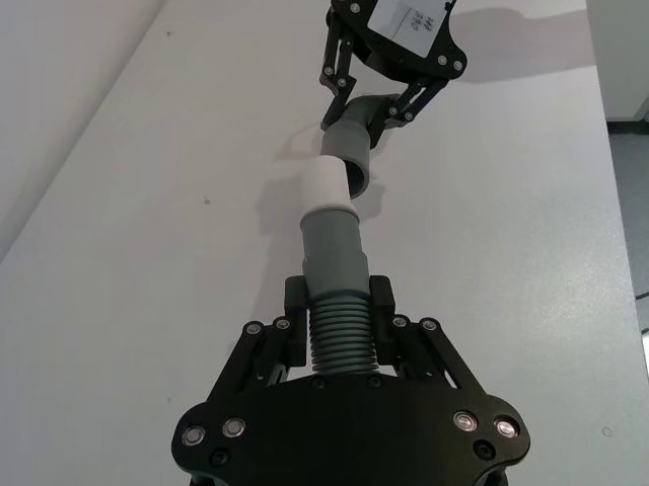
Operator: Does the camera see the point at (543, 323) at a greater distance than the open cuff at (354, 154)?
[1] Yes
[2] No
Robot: [1]
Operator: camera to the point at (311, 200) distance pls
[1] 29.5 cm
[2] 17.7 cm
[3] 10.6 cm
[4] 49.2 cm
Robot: [2]
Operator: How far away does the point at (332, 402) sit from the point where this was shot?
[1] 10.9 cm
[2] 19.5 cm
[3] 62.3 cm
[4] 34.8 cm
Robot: [1]
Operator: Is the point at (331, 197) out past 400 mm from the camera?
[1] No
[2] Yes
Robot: [1]
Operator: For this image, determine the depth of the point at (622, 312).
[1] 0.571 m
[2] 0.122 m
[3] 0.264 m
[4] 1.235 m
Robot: [3]
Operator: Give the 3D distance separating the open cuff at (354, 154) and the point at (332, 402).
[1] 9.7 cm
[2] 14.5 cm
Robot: [2]
